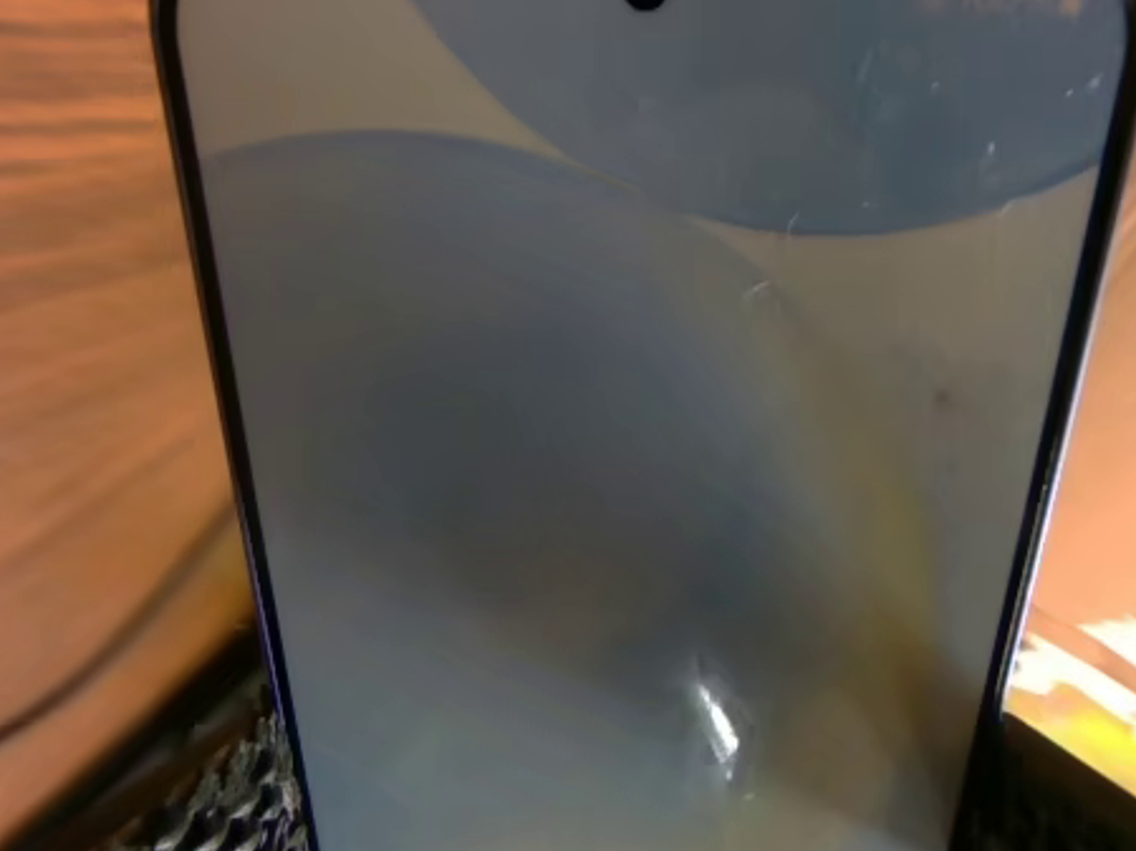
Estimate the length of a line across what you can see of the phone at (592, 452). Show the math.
True size ≈ 7.4 cm
Opposite edges: (230, 452), (1061, 452)
Apparent size = 1061 - 230 = 831 px
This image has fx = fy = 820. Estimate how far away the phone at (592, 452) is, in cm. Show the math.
Depth = focal length · true size / apparent size = 820 · 7.4 / 831 = 7.3 cm
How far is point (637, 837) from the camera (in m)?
0.088
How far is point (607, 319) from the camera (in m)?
0.070
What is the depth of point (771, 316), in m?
0.069
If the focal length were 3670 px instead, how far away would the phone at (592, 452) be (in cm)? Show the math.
Depth = focal length · true size / apparent size = 3670 · 7.4 / 831 = 32.7 cm
